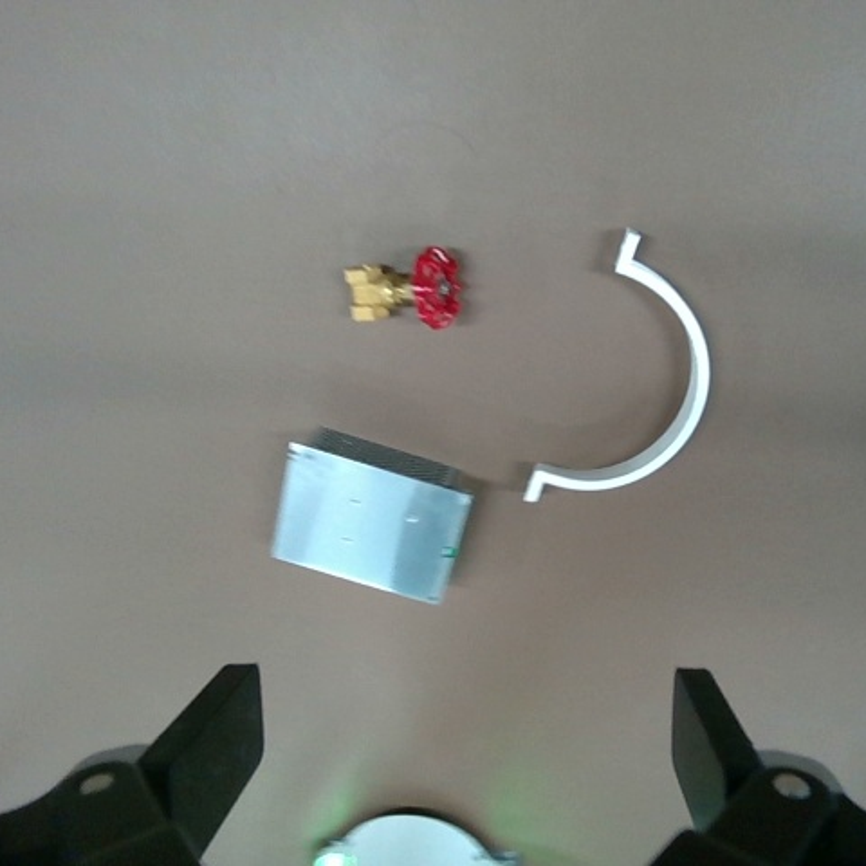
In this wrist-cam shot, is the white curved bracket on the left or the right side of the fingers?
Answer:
right
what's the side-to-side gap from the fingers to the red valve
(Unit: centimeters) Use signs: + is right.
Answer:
-3.7
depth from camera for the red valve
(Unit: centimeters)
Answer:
43.7
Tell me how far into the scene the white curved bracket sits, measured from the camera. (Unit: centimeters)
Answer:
49.4
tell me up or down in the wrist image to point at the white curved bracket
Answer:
up
